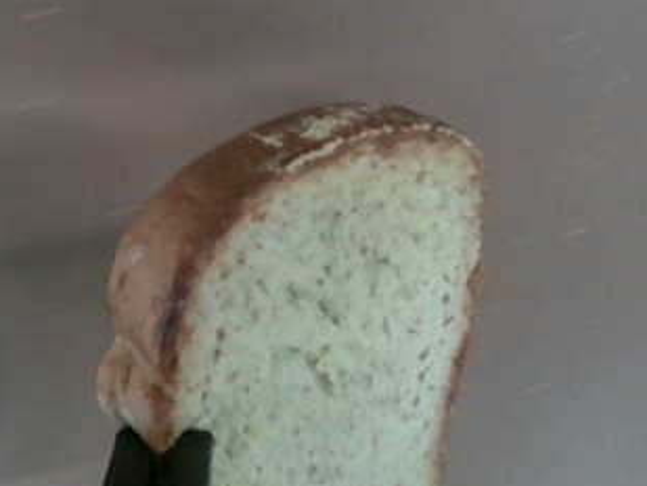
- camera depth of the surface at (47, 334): 29.8 cm
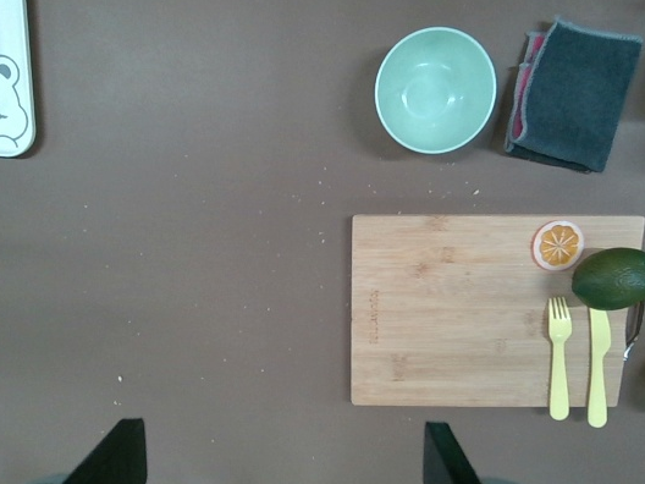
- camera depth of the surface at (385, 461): 61.4 cm
